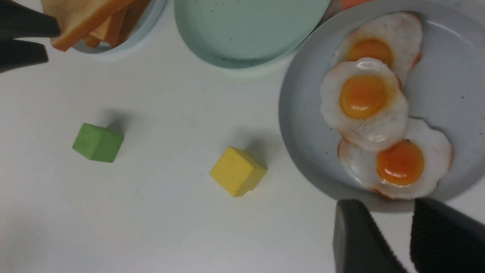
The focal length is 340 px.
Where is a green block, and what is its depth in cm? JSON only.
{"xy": [98, 142], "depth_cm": 39.4}
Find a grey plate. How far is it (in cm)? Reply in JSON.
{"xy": [445, 85], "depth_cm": 29.5}
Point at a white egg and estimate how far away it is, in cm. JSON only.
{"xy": [395, 163], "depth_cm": 29.1}
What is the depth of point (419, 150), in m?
0.288
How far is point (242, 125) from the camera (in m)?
0.367
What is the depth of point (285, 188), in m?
0.339
